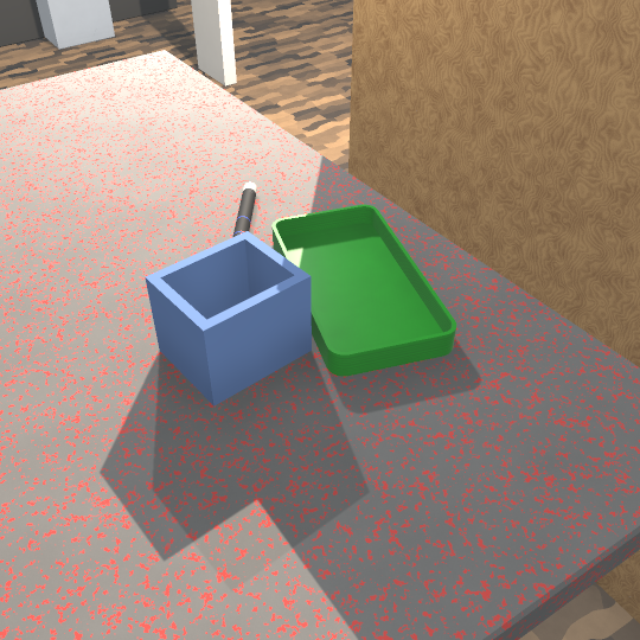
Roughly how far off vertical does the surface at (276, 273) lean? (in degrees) 0°.
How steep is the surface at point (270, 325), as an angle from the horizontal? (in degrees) 90°.
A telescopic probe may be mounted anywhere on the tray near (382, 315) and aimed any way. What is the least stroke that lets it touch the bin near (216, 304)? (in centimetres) 0.5 cm.
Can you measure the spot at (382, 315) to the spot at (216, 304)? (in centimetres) 11.3 cm.
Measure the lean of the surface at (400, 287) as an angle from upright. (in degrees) 90°.
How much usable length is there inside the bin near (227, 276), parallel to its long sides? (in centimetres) 6.4 cm.
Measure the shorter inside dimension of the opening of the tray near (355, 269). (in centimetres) 8.0 cm.
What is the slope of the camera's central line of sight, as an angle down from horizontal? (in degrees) 40°.
